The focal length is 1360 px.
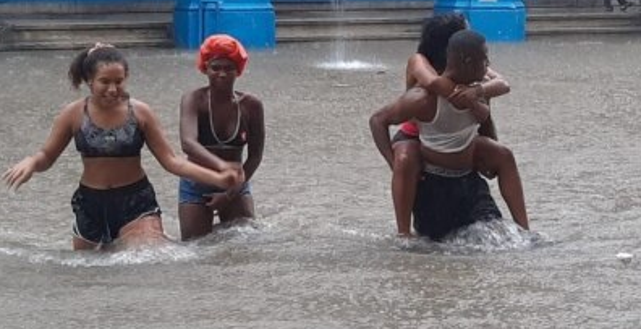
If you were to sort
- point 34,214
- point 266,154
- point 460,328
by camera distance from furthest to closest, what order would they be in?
point 266,154 > point 34,214 > point 460,328

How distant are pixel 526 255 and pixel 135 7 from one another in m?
14.1

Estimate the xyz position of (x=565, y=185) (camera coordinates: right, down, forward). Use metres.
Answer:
(1.45, 0.13, 8.01)

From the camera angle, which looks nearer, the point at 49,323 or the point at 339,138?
the point at 49,323

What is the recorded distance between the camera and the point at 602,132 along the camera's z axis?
10.2 m

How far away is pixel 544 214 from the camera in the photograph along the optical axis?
7151 mm

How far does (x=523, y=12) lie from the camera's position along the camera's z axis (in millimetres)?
19723

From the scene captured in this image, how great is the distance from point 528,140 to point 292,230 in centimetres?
352

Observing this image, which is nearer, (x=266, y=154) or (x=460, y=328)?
(x=460, y=328)

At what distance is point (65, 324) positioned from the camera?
4953 millimetres

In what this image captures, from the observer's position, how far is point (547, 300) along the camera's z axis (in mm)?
5320

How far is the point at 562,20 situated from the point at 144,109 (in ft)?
51.7

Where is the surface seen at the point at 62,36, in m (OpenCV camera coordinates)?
(-3.23, -1.60, 17.09)

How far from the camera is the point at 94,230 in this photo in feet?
19.9

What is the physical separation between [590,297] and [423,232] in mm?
1264

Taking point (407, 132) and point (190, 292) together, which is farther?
point (407, 132)

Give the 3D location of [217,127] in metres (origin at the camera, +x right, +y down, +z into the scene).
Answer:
(-0.47, -0.17, 6.28)

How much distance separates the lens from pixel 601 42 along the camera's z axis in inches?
774

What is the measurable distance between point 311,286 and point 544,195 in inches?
100

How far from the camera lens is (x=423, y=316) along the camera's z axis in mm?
5056

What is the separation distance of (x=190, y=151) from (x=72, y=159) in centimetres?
295

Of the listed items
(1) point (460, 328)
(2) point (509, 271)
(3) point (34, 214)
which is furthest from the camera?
(3) point (34, 214)

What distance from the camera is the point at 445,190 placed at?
6327 millimetres
